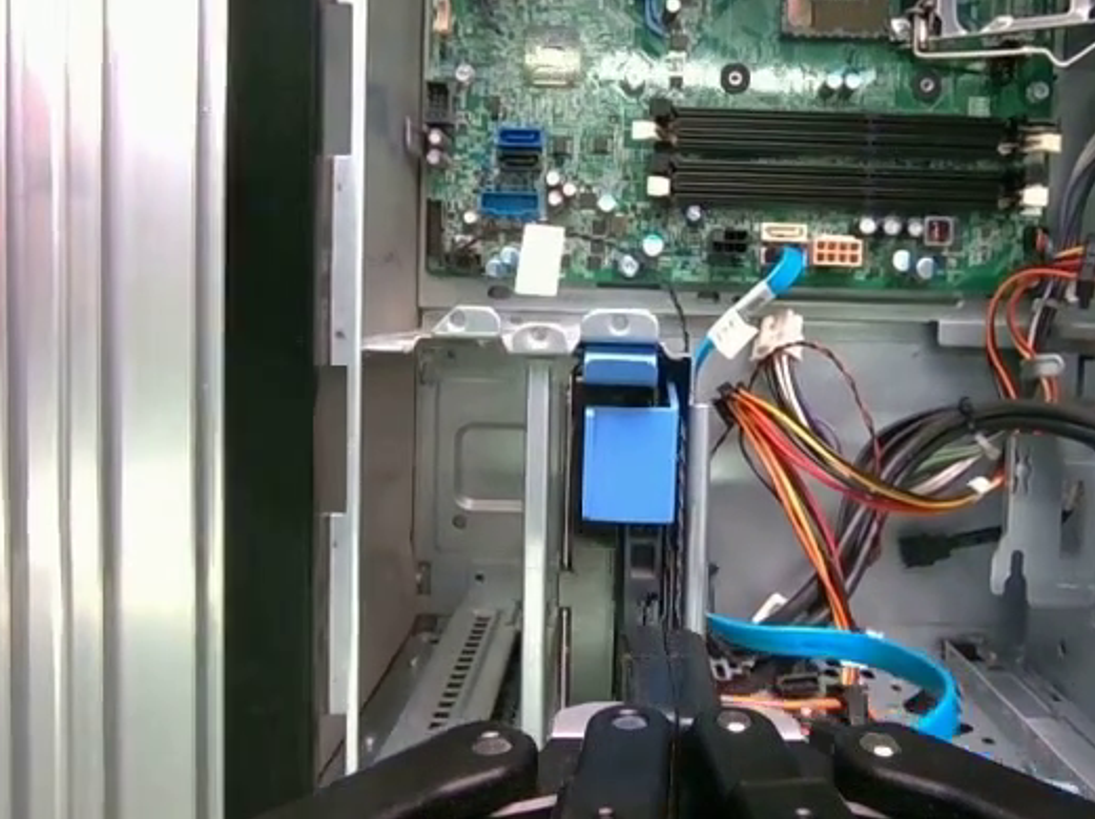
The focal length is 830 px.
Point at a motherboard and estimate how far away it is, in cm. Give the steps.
Pixel: (679, 78)
Opposite edges: (427, 60), (1047, 60)
Apparent span = 1047 - 427 = 620 px
Real span ≈ 24.4 cm
Distance = focal length * real span / apparent span = 830 * 24.4 / 620 = 32.7 cm
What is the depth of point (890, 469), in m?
0.294
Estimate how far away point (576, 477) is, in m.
0.193
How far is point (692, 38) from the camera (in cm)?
32.6
